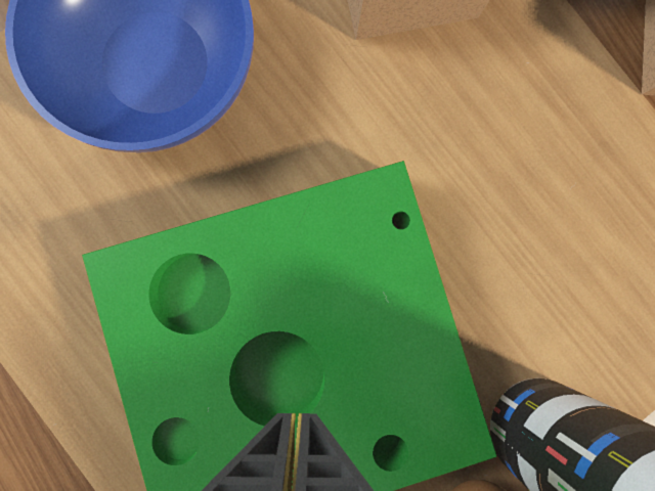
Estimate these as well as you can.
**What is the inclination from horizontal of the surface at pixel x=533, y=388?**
90°

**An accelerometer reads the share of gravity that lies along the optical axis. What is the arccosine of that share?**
4°

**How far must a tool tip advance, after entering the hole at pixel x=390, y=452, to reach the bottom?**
0.8in

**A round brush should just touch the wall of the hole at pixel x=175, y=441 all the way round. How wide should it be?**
0.8in

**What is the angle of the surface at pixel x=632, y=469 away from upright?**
0°

